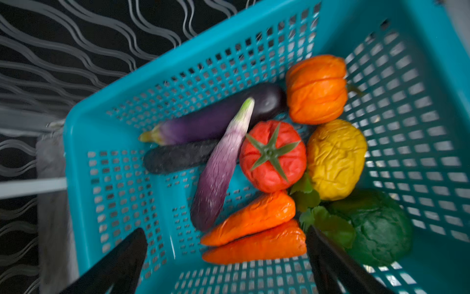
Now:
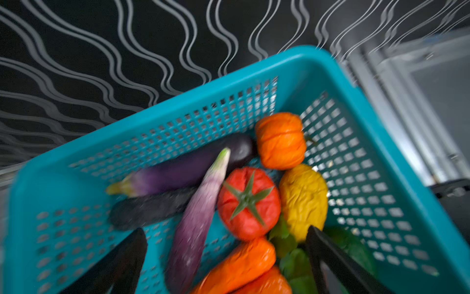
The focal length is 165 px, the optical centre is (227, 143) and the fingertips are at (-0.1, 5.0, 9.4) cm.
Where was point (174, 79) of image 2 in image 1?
[196, 20]
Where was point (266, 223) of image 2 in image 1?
[288, 177]
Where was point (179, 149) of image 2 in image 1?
[203, 100]
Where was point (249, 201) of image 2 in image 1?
[272, 154]
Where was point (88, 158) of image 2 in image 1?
[120, 106]
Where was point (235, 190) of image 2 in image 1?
[257, 143]
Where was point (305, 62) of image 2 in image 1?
out of view
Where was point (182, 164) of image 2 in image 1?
[205, 116]
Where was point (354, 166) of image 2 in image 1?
[410, 120]
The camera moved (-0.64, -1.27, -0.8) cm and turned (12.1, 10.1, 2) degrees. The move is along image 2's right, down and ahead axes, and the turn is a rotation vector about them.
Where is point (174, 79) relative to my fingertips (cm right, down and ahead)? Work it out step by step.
Same point in image 1: (196, 20)
Lens distortion: small, but non-square pixels can throw off triangulation
Depth by eye ≈ 22.2 cm
Right of the camera ≈ -7.1 cm
Down from the camera ≈ -8.0 cm
From the fingertips = (right, down, depth) − fingertips = (-7.1, -8.0, 22.2) − (-0.1, 5.0, 9.4) = (-7.0, -13.0, 12.8) cm
Is that point where the fingertips would close? no
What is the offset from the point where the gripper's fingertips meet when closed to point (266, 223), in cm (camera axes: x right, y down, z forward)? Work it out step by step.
Same point in image 1: (288, 177)
Lens distortion: small, but non-square pixels can throw off triangulation
Depth by eye ≈ 17.1 cm
Right of the camera ≈ 4.1 cm
Down from the camera ≈ 7.8 cm
From the fingertips = (right, down, depth) − fingertips = (4.1, 7.8, 17.1) − (-0.1, 5.0, 9.4) = (4.2, 2.8, 7.7) cm
Is that point where the fingertips would close? no
